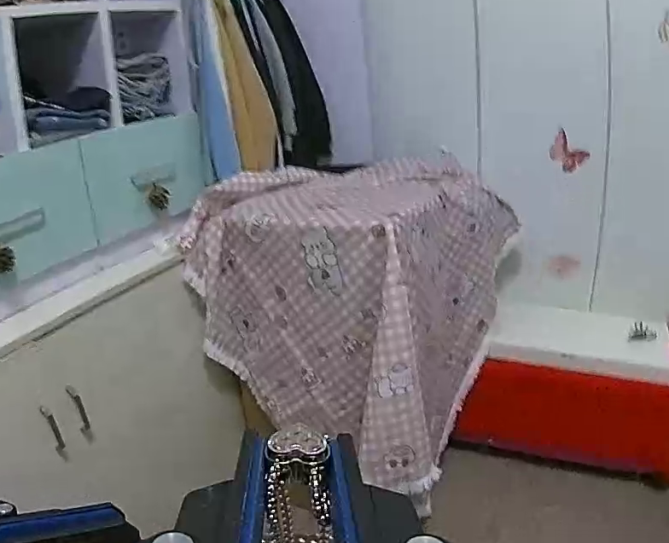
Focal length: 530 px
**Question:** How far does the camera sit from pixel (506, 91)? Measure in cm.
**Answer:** It's roughly 144.4 centimetres from the lens.

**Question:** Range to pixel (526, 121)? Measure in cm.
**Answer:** The depth is 145.1 centimetres.

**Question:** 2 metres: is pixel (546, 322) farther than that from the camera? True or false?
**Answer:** false

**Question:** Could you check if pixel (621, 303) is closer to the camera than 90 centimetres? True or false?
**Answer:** false

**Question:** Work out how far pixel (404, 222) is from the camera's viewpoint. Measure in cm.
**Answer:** It's 101.4 centimetres away.

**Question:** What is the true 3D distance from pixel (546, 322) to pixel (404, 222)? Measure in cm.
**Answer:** That's roughly 73.4 centimetres.

